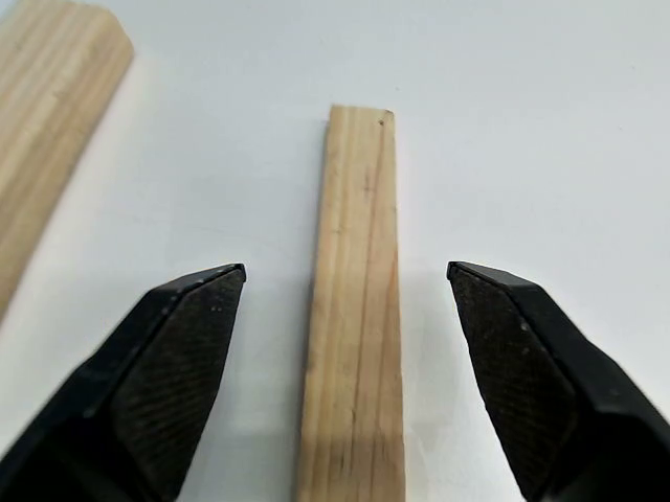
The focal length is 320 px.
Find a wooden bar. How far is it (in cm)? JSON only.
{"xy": [352, 450], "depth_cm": 8.8}
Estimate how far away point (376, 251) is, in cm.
11.0
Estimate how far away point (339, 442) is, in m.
0.088
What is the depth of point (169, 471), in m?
0.062
